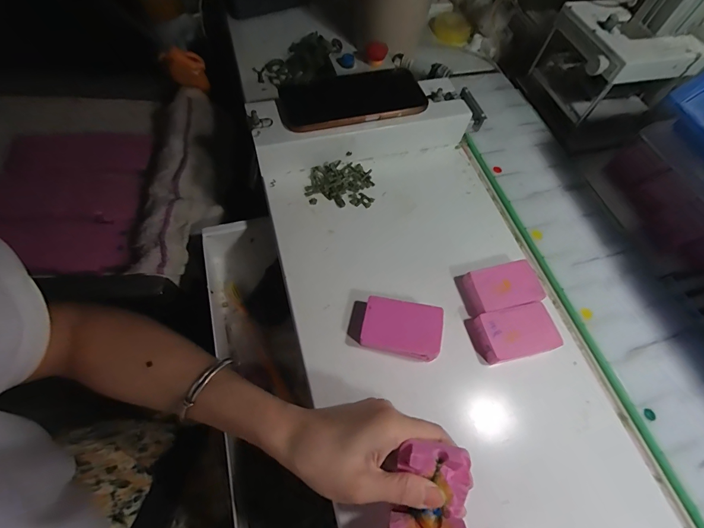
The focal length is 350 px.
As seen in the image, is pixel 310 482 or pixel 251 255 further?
pixel 251 255

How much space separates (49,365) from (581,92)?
0.645 m

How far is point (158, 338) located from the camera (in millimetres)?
284

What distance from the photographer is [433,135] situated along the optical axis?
1.412 feet

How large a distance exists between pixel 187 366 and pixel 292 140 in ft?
0.795

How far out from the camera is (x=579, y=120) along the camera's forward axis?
445 mm

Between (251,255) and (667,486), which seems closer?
(667,486)

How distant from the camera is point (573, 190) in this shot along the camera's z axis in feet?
1.399

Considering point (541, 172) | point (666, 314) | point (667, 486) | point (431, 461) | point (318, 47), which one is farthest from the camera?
point (318, 47)

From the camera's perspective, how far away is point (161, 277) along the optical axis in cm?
40.5

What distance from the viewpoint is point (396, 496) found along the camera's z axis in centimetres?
22.0

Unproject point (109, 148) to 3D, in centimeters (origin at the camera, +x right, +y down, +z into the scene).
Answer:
(-36.7, -17.5, 53.2)

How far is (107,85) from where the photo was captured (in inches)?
22.71

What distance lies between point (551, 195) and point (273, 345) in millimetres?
374

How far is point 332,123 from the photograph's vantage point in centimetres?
37.9

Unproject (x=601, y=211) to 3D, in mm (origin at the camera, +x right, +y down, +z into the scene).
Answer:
(295, -62, 417)

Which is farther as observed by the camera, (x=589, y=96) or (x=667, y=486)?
(x=589, y=96)

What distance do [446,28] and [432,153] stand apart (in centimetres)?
31.4

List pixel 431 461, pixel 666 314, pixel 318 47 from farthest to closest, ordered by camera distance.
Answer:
pixel 318 47
pixel 666 314
pixel 431 461

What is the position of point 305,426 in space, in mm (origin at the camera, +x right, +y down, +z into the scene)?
(-31, 110, 239)

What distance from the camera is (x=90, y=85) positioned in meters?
0.584

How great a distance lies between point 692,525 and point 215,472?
42.3 centimetres

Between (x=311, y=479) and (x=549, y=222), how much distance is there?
1.154 ft
